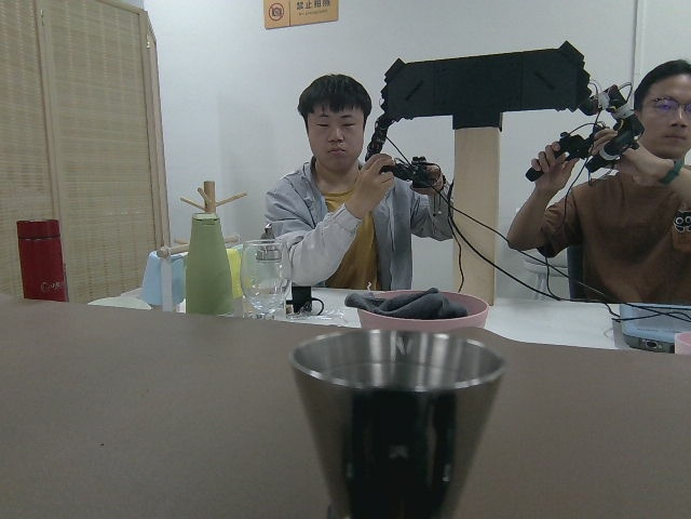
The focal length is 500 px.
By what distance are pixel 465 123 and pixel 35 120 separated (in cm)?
130.1

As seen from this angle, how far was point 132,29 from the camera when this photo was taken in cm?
183.8

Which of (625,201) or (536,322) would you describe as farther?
(625,201)

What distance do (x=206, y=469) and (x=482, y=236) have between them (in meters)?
0.92

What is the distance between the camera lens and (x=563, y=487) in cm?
28.5

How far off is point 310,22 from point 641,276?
6.210 ft

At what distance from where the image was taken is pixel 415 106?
1133 mm

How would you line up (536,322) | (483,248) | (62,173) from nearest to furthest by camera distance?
(536,322)
(483,248)
(62,173)

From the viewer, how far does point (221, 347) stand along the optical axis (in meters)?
0.54

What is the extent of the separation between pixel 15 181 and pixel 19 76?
314 millimetres

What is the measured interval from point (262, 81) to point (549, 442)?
252.3 centimetres

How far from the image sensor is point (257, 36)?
2529 mm

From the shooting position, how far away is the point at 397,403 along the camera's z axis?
6.91 inches

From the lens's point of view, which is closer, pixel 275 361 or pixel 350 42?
pixel 275 361

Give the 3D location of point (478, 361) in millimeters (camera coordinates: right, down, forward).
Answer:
(68, 51, 257)

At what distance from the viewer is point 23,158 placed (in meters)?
1.51

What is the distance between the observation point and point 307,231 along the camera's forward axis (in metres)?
1.29

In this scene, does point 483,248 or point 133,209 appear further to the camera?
point 133,209

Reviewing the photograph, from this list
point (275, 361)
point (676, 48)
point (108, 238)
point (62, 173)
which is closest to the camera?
point (275, 361)

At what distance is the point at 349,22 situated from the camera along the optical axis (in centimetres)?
238.6

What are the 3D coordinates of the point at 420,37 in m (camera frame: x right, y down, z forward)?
(0.341, -1.031, 2.302)

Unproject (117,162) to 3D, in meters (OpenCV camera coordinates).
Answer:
(-0.827, -0.360, 1.814)

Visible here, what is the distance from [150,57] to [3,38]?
54.4 centimetres
